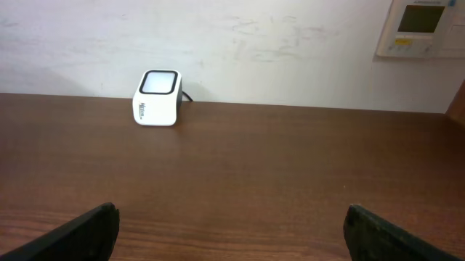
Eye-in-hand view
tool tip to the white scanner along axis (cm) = 39.1
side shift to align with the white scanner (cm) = 15.2 left
